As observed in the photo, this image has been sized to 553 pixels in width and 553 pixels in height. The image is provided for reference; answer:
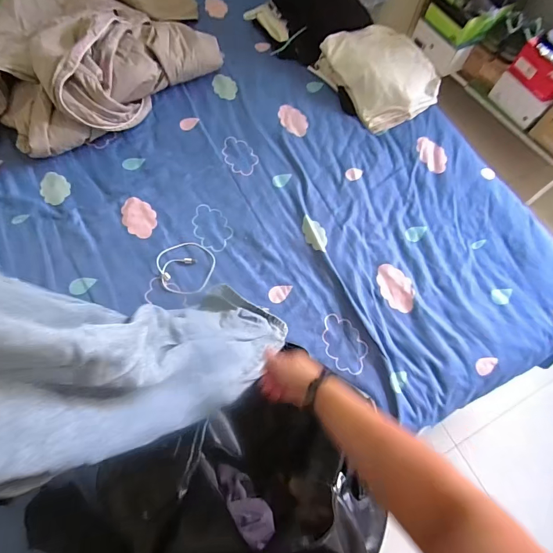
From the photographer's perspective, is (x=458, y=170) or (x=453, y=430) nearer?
(x=458, y=170)

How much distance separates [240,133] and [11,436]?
1034 mm

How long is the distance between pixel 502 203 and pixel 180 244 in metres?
0.93

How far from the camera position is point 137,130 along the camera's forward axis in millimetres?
1122

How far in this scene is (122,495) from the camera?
64.5 centimetres

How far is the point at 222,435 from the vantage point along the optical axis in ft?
2.37

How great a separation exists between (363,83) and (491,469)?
1.97 meters

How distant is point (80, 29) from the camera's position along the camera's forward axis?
3.464 feet

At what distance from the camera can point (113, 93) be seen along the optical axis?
1.07 meters

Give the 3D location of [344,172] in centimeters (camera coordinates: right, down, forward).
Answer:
(19.9, -30.7, 108.5)

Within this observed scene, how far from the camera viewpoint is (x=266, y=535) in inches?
23.00

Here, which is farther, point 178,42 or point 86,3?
point 86,3

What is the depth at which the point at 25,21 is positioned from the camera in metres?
1.28

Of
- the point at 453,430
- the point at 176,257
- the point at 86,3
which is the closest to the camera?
the point at 176,257

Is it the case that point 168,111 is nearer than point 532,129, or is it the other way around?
point 168,111

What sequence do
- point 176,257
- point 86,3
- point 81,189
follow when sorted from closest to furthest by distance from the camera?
point 176,257 < point 81,189 < point 86,3

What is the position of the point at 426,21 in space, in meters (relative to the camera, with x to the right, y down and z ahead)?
(0.761, -1.294, 1.870)

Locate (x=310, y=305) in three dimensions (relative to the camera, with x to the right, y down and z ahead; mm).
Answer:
(83, 72, 903)

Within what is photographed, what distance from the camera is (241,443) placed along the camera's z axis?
2.392ft

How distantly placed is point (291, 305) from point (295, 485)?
0.38m

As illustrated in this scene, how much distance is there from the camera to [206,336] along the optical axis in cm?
66.9

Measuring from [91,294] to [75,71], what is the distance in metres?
0.59

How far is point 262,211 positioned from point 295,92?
0.50 meters
